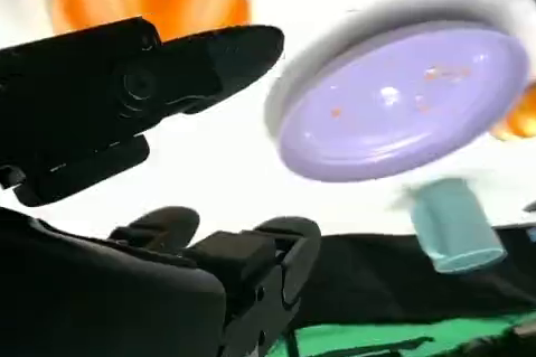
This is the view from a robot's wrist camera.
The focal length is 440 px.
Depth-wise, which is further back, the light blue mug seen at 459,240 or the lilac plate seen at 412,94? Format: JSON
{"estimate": "light blue mug"}
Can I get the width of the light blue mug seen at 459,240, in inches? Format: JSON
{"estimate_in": 3.3}
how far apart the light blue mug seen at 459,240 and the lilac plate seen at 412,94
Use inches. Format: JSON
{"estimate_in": 9.2}
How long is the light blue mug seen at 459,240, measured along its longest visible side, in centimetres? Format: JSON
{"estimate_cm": 12.1}
